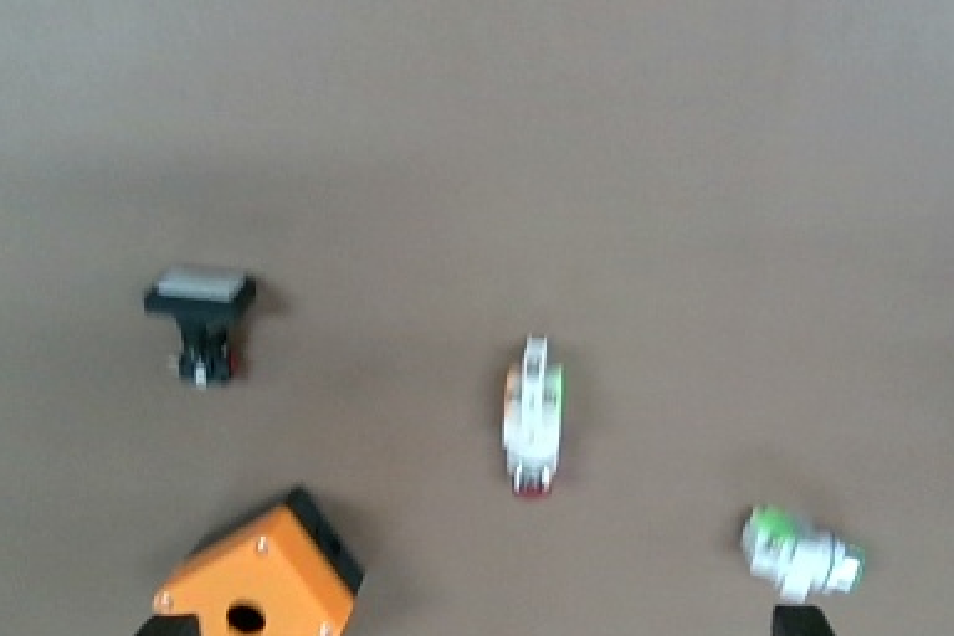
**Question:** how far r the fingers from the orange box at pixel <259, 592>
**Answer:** ~38.4 cm

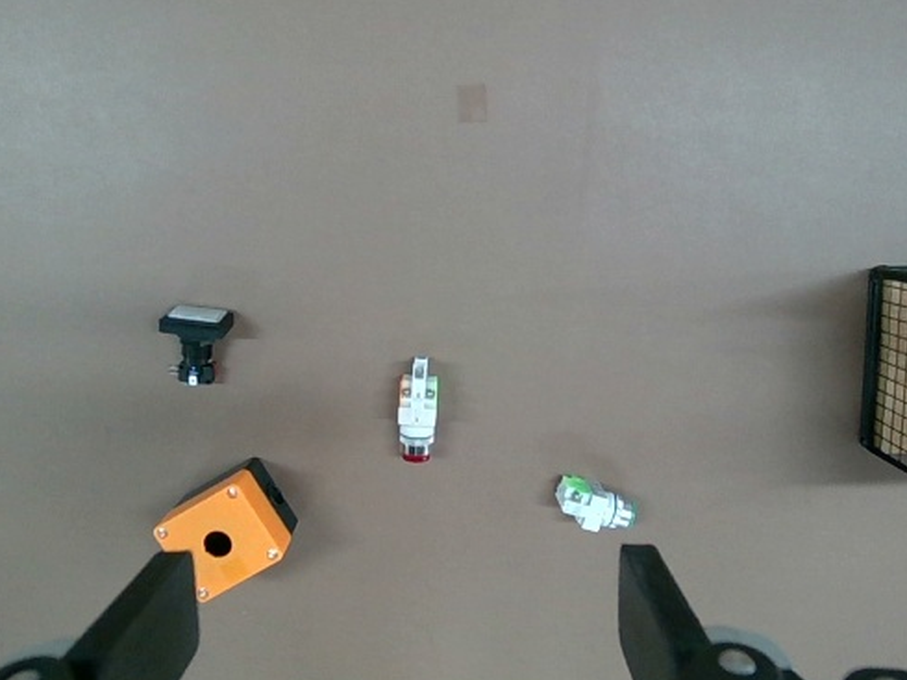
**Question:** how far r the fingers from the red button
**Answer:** ~40.3 cm

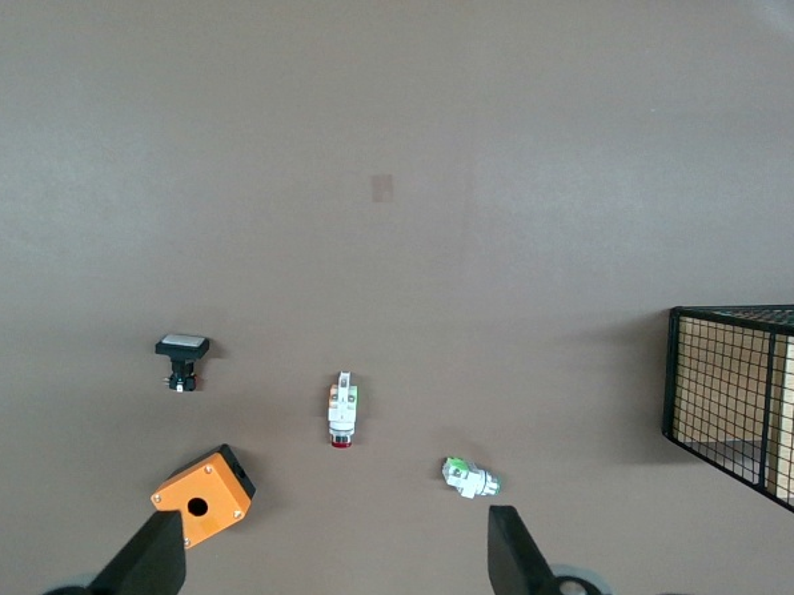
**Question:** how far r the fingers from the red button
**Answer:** ~39.9 cm

